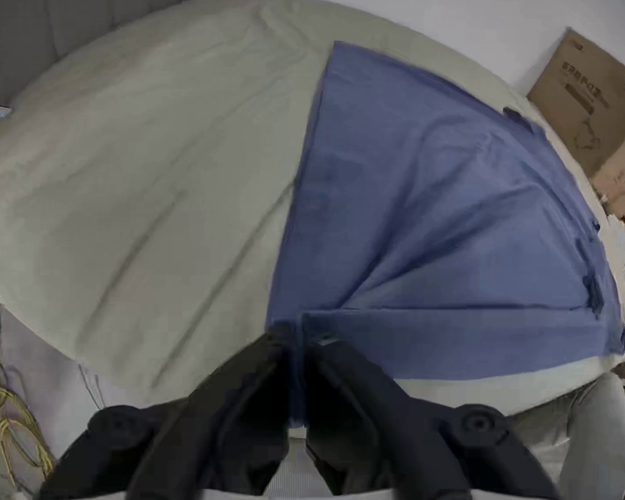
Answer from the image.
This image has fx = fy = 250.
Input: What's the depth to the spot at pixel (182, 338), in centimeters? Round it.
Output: 11cm.
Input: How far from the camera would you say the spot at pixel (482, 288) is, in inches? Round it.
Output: That's 7in.
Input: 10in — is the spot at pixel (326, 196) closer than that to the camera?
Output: yep
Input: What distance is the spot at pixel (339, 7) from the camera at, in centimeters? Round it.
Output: 60cm from the camera.
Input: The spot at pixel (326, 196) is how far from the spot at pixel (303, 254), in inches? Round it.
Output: It comes to 2in.
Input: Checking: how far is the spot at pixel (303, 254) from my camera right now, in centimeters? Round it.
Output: Maybe 15cm.
